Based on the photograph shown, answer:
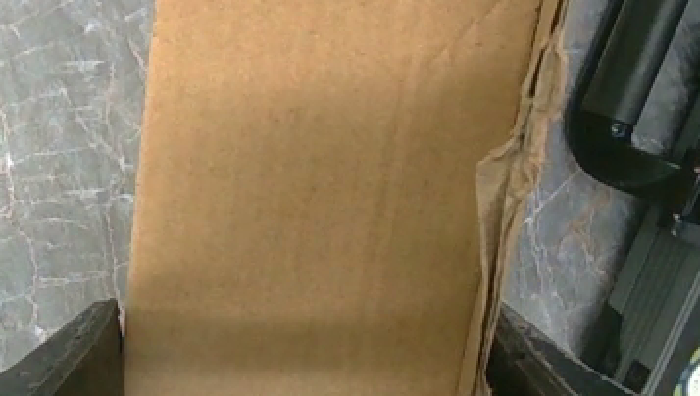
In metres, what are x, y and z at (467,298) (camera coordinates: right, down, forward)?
(0.020, 0.017, 0.145)

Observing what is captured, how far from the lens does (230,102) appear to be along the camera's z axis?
0.133 metres

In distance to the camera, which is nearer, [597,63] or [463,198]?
[463,198]

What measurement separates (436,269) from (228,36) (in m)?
0.051

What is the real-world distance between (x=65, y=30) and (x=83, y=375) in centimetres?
20.9

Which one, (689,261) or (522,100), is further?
(689,261)

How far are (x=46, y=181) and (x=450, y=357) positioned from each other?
0.206 m

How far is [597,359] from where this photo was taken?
1.216ft

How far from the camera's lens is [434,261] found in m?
0.142

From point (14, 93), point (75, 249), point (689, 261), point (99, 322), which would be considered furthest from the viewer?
point (689, 261)

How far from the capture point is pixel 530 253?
14.76 inches

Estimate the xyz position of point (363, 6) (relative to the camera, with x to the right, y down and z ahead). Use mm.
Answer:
(2, -29, 131)

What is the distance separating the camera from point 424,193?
139mm

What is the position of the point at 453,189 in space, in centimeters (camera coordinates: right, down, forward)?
(1.7, -0.1, 13.9)

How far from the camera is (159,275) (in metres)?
0.139

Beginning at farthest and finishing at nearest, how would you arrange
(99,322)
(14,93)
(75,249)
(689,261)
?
(689,261) → (75,249) → (14,93) → (99,322)

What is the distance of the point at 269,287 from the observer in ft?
0.464

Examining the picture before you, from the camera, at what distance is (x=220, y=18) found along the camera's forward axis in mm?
130

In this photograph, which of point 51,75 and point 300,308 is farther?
point 51,75

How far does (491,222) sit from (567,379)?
0.040m

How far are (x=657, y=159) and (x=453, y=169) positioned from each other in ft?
0.724

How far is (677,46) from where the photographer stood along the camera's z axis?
365mm

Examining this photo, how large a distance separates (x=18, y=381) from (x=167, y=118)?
1.91 inches
